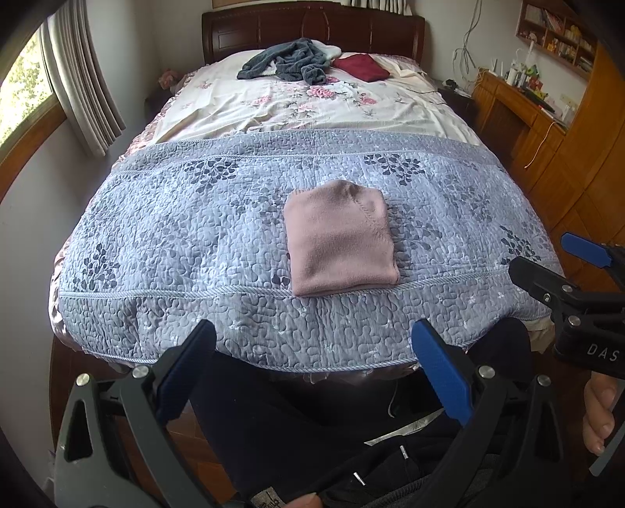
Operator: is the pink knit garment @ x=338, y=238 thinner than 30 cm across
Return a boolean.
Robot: true
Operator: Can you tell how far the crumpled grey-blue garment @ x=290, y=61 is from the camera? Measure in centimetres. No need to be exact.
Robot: It's roughly 109 cm from the lens.
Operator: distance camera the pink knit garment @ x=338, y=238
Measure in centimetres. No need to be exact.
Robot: I'd estimate 48 cm.
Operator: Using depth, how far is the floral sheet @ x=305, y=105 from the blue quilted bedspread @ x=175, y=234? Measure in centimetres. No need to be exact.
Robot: My estimate is 83 cm.
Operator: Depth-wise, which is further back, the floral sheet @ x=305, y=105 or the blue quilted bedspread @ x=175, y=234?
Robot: The floral sheet is more distant.
